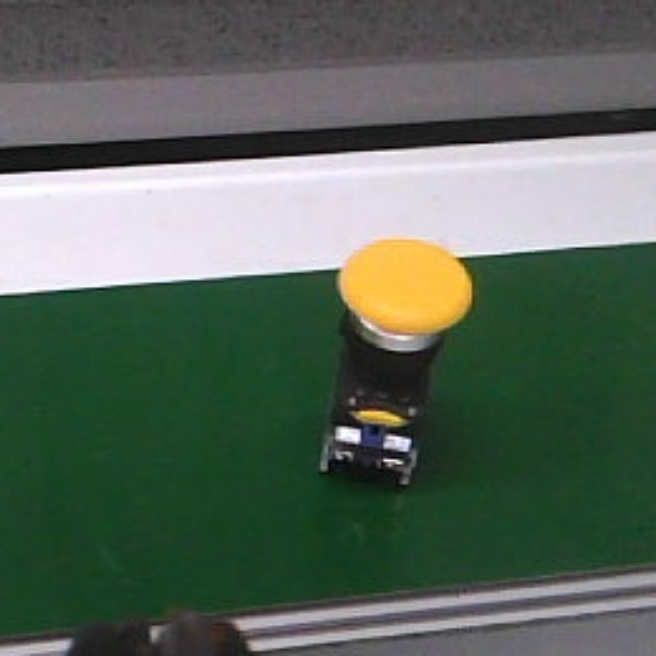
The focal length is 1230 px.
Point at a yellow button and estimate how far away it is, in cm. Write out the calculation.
Pixel: (407, 286)
Edge pixels: (339, 286), (470, 286)
Apparent size = 470 − 339 = 131 px
Actual size ≈ 3.6 cm
Depth = focal length × actual size / apparent size = 1230 × 3.6 / 131 = 33.8 cm
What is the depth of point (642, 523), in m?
0.390
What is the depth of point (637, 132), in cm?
65.6
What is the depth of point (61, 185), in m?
0.606
